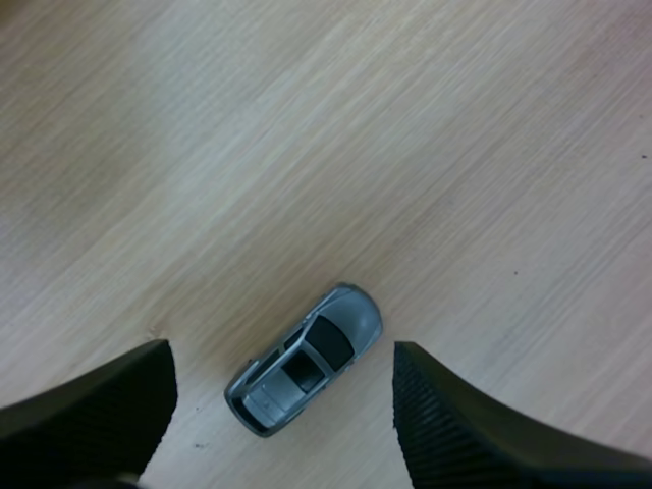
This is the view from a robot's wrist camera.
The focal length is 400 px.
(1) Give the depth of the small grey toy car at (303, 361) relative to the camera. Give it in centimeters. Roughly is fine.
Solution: Depth: 14 centimeters.
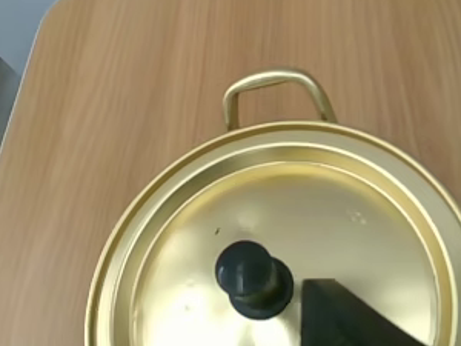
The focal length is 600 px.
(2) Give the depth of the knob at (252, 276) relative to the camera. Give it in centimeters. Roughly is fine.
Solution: Depth: 23 centimeters.
